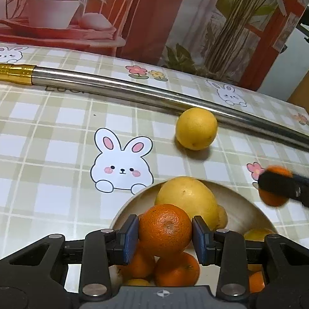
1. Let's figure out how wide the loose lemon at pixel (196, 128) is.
54 mm
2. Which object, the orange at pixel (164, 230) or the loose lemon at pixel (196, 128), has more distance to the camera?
The loose lemon
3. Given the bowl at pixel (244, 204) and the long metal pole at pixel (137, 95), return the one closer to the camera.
The bowl
